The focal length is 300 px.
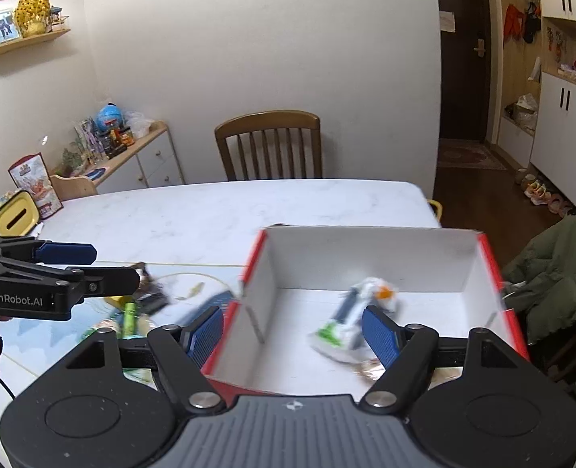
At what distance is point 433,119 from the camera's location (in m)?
1.17

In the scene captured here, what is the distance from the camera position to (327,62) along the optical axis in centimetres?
109.7

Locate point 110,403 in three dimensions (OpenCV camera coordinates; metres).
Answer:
(-0.037, 0.035, 0.047)

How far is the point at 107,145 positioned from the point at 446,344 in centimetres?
143.1

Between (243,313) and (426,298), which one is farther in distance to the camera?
(426,298)

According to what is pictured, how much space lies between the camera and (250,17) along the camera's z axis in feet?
3.30

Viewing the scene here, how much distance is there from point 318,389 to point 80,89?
1564 mm

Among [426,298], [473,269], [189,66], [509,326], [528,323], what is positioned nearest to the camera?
[509,326]

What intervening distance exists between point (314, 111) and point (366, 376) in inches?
45.92

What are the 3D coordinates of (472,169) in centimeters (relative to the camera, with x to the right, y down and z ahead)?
(155.5, -55.0, 216.0)

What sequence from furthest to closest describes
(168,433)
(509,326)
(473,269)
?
(473,269) > (509,326) > (168,433)

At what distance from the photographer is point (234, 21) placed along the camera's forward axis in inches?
40.11

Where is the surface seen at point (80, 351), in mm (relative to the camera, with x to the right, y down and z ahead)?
(-61, 34, 68)

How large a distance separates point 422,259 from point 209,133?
124.7 centimetres

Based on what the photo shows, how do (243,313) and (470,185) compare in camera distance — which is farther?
(470,185)

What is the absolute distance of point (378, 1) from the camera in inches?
35.31

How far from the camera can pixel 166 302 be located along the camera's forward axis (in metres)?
0.44

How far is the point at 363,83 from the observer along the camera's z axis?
1.13 meters

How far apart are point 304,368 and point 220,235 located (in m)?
0.32

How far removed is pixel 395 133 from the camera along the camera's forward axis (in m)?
1.24

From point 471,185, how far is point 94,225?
233.6cm

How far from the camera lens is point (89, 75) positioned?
1113mm

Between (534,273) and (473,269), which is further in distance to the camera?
(534,273)
